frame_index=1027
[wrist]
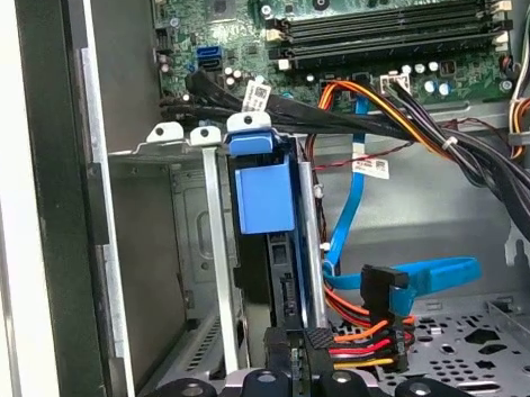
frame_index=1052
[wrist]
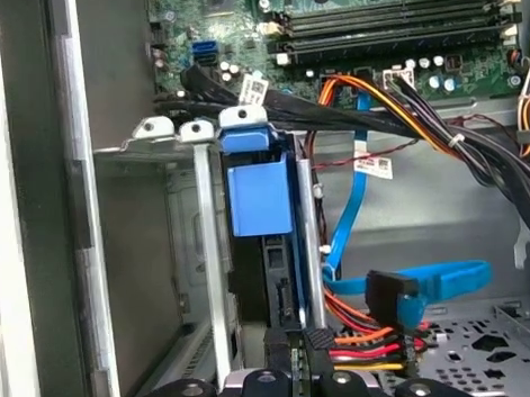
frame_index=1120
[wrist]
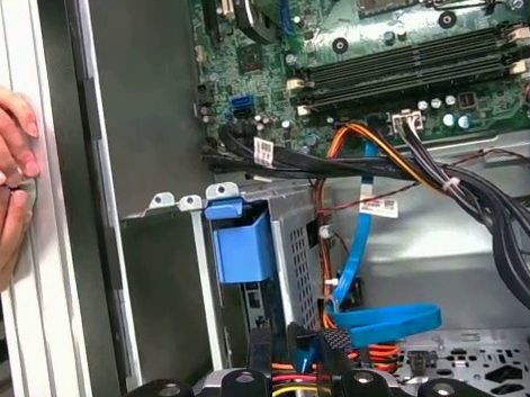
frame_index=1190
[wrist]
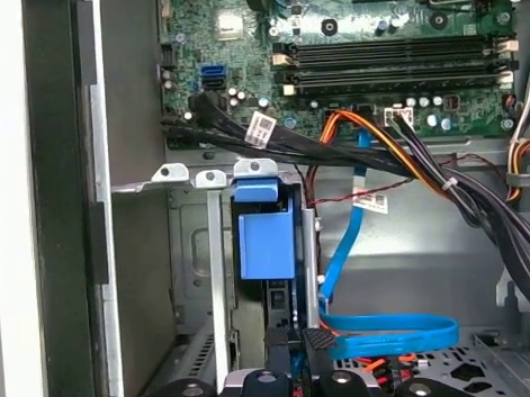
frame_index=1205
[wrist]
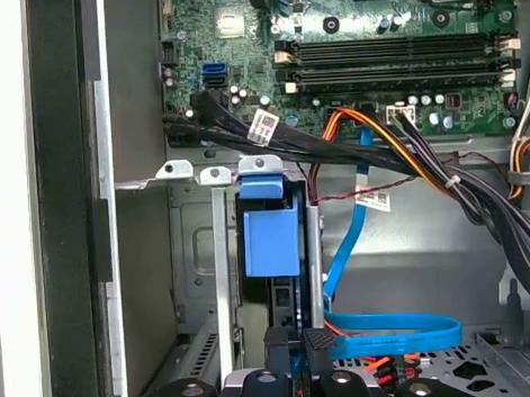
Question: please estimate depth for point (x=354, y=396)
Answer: 10.8 cm

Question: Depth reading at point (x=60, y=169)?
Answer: 16.4 cm

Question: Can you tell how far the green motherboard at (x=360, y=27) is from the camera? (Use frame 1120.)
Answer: 32.3 cm

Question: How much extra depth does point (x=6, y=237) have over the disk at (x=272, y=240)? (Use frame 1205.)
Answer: 18.1 cm

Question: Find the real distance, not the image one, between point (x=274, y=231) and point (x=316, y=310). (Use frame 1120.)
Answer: 7.4 cm

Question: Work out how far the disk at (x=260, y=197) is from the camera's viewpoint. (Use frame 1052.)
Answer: 16.7 cm

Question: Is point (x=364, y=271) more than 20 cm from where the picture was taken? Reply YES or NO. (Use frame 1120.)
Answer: YES

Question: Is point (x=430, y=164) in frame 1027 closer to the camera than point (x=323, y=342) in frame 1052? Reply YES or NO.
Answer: NO

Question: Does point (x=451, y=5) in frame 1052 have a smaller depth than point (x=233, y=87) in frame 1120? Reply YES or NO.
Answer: YES

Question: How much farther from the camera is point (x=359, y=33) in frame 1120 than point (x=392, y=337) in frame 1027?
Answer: 13.7 cm

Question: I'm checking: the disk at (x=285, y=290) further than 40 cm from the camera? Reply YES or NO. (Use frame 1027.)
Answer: NO

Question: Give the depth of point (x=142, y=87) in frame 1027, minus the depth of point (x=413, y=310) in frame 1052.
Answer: 8.8 cm

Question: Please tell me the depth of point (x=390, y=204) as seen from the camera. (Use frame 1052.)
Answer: 32.0 cm

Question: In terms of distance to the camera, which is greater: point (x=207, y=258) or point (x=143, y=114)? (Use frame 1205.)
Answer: Point (x=207, y=258)

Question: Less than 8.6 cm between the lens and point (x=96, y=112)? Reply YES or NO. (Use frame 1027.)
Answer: NO

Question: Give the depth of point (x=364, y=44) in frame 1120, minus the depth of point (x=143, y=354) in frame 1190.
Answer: 6.7 cm

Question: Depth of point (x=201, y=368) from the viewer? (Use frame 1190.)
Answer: 28.1 cm

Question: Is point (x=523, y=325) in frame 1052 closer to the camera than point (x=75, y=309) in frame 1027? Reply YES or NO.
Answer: NO

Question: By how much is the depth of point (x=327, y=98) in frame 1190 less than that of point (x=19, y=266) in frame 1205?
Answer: 5.4 cm

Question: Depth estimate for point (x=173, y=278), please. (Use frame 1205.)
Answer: 34.3 cm

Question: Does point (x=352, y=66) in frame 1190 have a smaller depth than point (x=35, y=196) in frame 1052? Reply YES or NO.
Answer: NO

